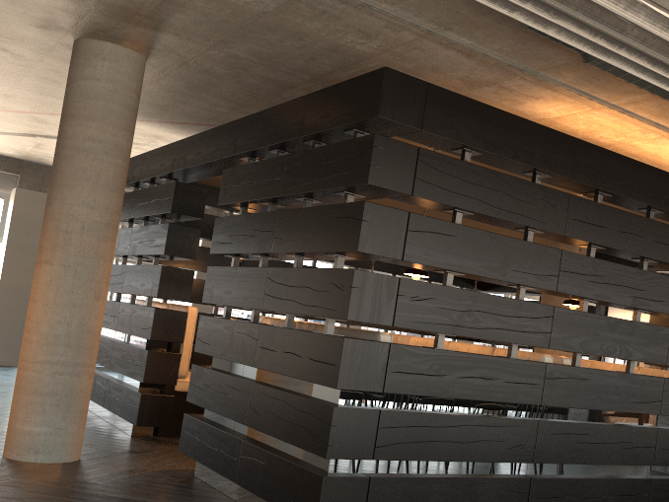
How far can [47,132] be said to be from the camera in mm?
11143

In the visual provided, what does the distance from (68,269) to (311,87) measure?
2246 millimetres

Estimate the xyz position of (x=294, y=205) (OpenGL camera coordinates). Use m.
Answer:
(-0.26, 0.32, -6.15)

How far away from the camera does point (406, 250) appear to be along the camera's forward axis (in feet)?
15.8

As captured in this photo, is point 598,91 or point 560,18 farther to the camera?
point 598,91

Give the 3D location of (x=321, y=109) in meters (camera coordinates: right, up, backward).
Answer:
(-0.06, 0.89, -5.46)

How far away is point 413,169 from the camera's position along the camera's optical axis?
4.86 m

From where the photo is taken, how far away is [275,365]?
5.40 metres

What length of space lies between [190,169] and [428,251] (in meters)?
3.49

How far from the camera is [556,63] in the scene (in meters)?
5.15

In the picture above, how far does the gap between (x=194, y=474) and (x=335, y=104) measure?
3.03 meters

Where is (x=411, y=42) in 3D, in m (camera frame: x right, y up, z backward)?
(0.50, 1.32, -5.35)

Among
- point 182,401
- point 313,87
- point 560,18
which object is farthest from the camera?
point 182,401

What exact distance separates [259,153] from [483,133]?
6.66 feet

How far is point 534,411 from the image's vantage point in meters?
5.32

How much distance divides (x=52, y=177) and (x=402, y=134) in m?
2.93

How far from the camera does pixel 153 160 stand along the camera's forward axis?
882 centimetres

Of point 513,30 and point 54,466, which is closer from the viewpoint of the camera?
point 513,30

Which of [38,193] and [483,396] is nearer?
[483,396]

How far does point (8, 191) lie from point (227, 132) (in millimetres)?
8327

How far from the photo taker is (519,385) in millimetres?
5191

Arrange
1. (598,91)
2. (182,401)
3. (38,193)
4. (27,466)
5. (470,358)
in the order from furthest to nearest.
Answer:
(38,193) > (182,401) > (27,466) > (598,91) > (470,358)

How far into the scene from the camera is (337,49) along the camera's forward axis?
19.0ft
